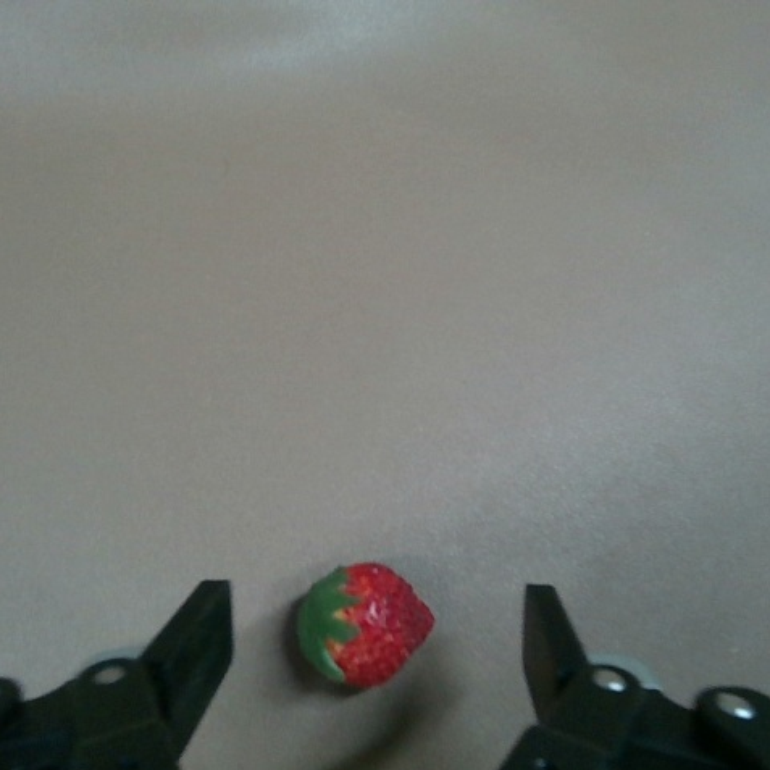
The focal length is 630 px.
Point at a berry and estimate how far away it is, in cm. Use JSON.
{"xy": [365, 623], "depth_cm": 16.2}
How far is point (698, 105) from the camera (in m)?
0.301
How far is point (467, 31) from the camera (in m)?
0.291
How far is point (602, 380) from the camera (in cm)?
23.1
